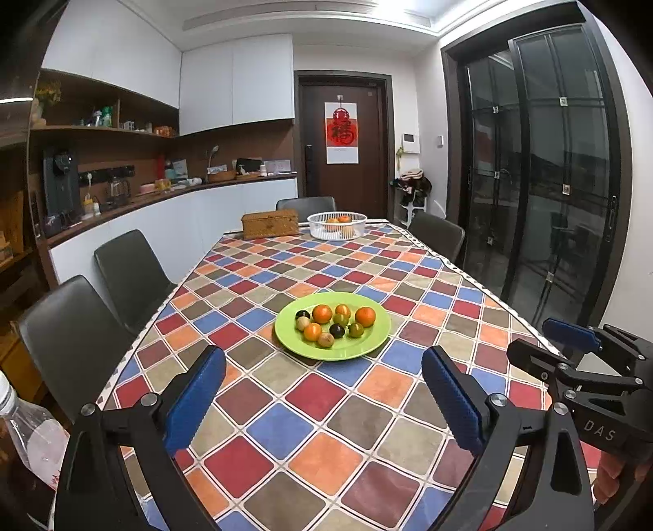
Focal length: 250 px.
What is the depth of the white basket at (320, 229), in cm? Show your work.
Physical span ≈ 23.4 cm
Edges: (309, 225), (365, 225)
Span in the image = 365 − 309 = 56 px
Depth = focal length × physical span ÷ span in the image = 250 × 23.4 ÷ 56 = 104.5 cm
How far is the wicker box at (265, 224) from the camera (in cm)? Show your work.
Physical span ≈ 24.9 cm
Edges: (242, 227), (297, 221)
Span in the image = √((297 − 242)² + (227 − 221)²) = 55 px
Depth = focal length × physical span ÷ span in the image = 250 × 24.9 ÷ 55 = 113.2 cm
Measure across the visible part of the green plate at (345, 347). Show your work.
Physical span ≈ 21.8 cm
Edges: (274, 326), (390, 326)
Span in the image = 390 − 274 = 116 px
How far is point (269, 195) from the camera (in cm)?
202.0
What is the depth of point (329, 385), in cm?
35.4
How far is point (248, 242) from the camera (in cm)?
106.2
